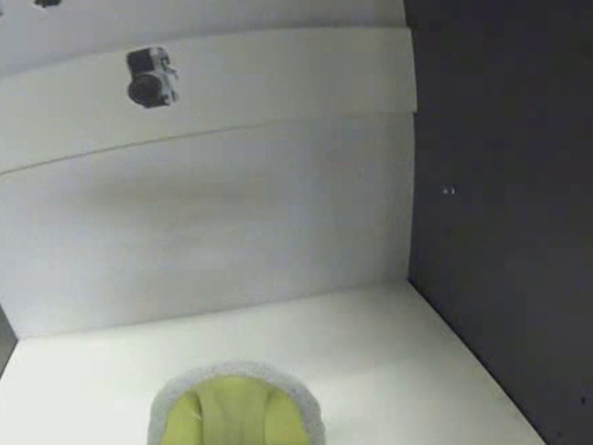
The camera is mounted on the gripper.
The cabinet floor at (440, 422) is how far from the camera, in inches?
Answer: 8.9 in
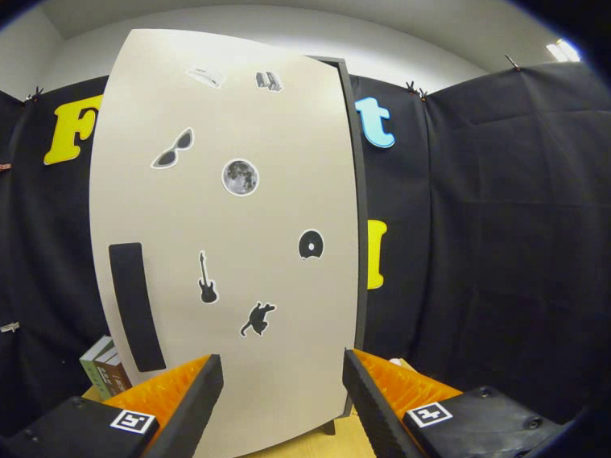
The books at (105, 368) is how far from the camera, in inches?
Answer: 14.3 in
